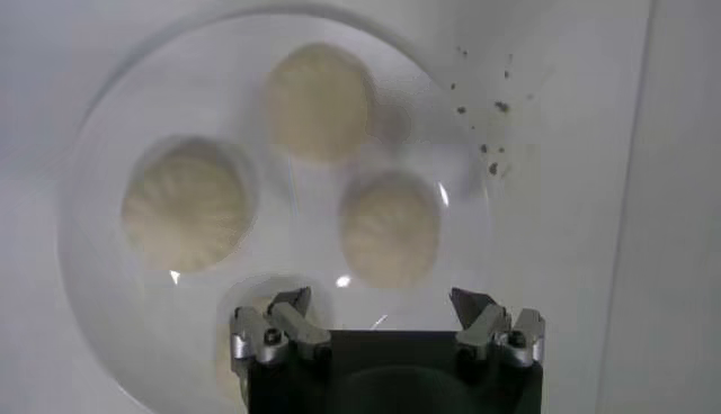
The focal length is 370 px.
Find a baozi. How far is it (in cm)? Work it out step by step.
Location: (389, 225)
Endpoints: (390, 171), (390, 287)
Size in pixels = 287 - 171 = 116 px
Real size ≈ 9.9 cm
Depth = focal length · real size / size in pixels = 370 · 9.9 / 116 = 31.6 cm
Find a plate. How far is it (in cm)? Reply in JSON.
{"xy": [114, 315], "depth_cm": 26.9}
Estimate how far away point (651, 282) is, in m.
0.38
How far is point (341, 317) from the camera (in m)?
0.31
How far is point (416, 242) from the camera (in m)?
0.32
